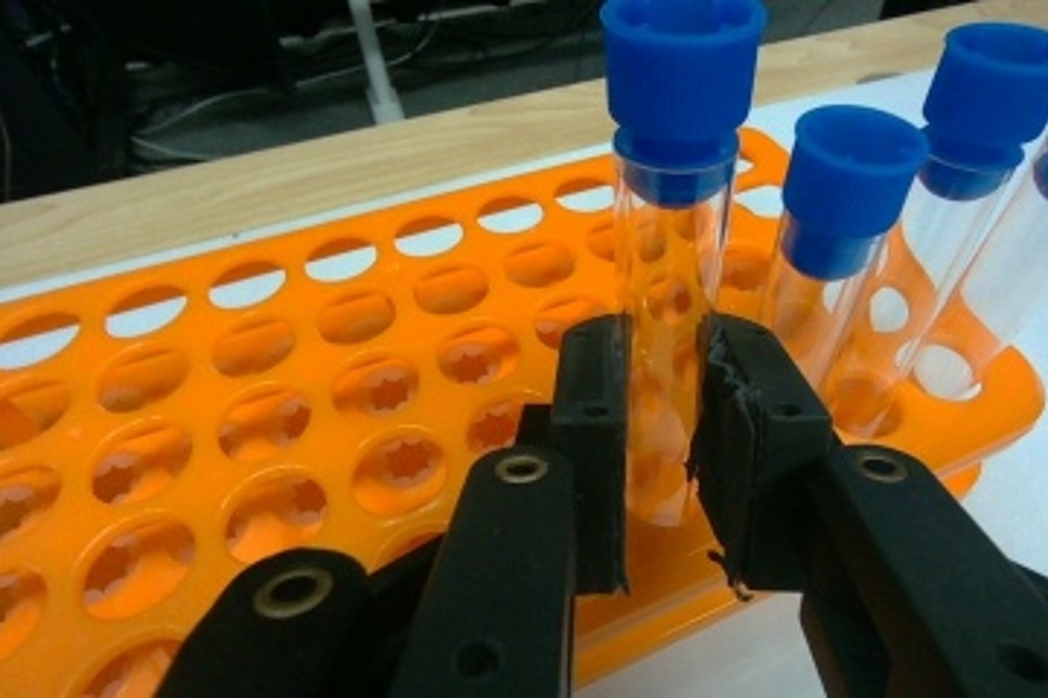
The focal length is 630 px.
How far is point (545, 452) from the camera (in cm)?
7.4
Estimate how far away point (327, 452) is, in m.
0.124
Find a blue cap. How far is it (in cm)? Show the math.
Position in the image: (863, 152)
Edge pixels: (833, 278), (867, 109)
Apparent span = sqrt((867 - 833)^2 + (278 - 109)^2) = 172 px
True span ≈ 2.2 cm
Distance from the camera = focal length * true span / apparent span = 630 * 2.2 / 172 = 8.1 cm
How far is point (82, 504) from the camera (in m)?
0.116
